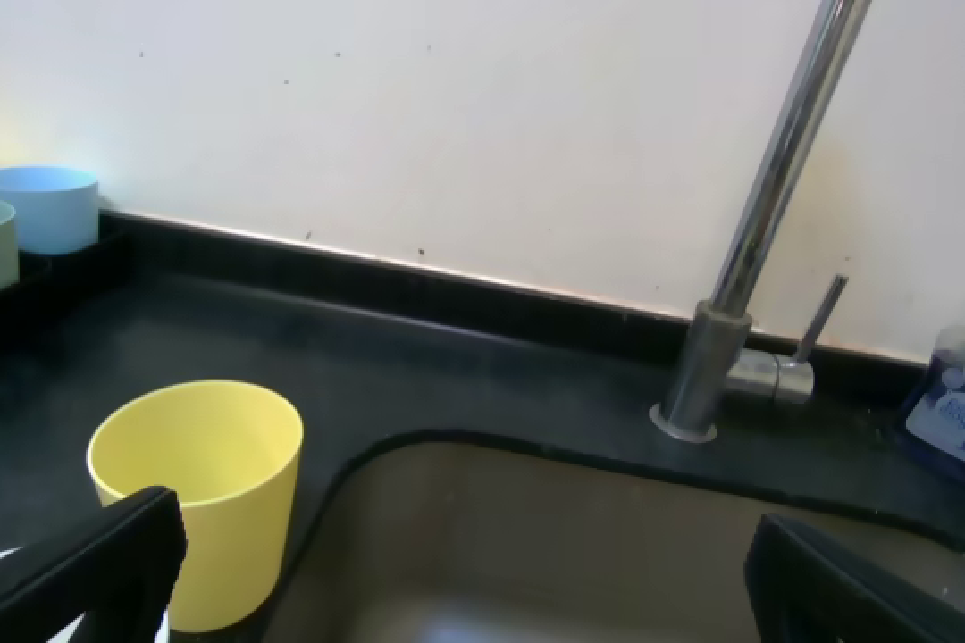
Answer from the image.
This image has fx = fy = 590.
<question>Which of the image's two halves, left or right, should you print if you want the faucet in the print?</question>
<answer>right</answer>
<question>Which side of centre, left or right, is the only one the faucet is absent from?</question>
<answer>left</answer>
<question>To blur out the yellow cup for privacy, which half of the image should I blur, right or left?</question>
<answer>left</answer>
